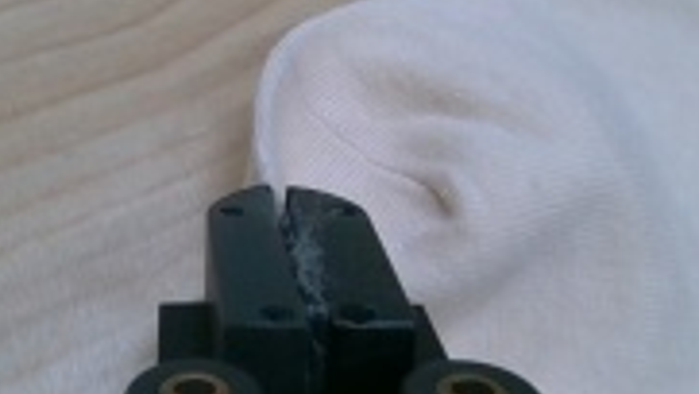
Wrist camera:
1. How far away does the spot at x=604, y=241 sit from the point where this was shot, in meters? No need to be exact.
0.12
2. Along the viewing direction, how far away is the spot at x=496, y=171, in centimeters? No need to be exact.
12
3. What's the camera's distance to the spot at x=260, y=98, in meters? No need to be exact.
0.12
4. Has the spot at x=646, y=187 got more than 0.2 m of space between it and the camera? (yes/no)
No
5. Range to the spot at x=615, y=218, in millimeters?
124
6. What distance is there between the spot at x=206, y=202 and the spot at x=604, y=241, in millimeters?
54
